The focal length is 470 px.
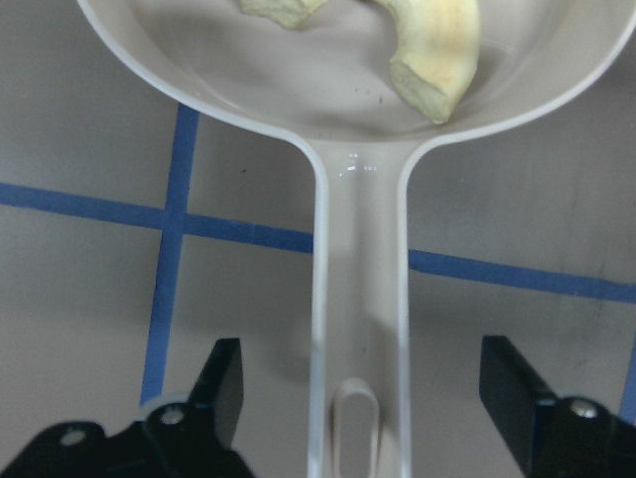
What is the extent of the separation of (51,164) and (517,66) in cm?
21.5

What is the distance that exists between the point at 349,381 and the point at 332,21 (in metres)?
0.153

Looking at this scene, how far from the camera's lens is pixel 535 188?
224mm

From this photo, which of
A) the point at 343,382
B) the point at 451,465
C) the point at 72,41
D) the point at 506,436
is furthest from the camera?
the point at 451,465

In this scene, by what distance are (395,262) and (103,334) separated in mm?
149

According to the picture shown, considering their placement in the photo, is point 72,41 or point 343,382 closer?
point 343,382

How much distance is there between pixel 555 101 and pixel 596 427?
12.1 cm

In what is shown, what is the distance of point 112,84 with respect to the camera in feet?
0.707

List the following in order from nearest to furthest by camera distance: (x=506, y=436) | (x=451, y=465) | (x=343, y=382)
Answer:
(x=506, y=436) < (x=343, y=382) < (x=451, y=465)

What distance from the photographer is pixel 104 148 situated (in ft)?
0.715

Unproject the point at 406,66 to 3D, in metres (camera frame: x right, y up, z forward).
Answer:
(0.036, 0.070, 0.192)

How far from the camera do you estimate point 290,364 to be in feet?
0.749

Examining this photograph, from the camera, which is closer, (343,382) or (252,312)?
(343,382)

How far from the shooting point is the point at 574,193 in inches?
8.83

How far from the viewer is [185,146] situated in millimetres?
218

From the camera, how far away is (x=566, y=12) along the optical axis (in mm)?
197

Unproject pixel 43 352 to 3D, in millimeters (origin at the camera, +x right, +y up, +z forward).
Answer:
(-129, -54, 225)

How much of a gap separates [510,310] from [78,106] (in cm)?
22.4

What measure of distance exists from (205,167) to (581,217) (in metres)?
0.181

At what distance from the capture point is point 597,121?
221 mm

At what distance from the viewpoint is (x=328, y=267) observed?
15.8 centimetres

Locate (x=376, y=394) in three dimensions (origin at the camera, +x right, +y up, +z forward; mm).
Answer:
(19, -50, 153)

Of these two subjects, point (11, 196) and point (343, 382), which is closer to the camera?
point (343, 382)
